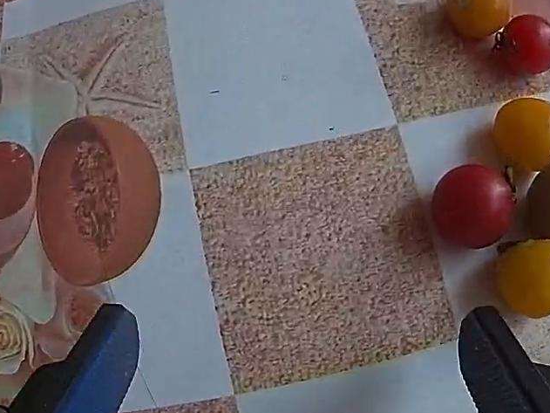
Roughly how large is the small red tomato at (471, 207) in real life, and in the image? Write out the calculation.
Actual size ≈ 2.2 cm
Opposite edges: (463, 245), (481, 165)
Size in pixels = √((481 − 463)² + (245 − 165)²) = 82 px
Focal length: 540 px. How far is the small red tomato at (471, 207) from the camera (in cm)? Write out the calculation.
Distance = focal length × actual size ÷ size in pixels = 540 × 2.2 ÷ 82 = 14.5 cm
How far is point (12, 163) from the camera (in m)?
0.159
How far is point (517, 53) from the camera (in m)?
0.155
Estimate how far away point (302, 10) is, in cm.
17.4
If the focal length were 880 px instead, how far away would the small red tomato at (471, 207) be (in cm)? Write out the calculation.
Distance = focal length × actual size ÷ size in pixels = 880 × 2.2 ÷ 82 = 23.6 cm
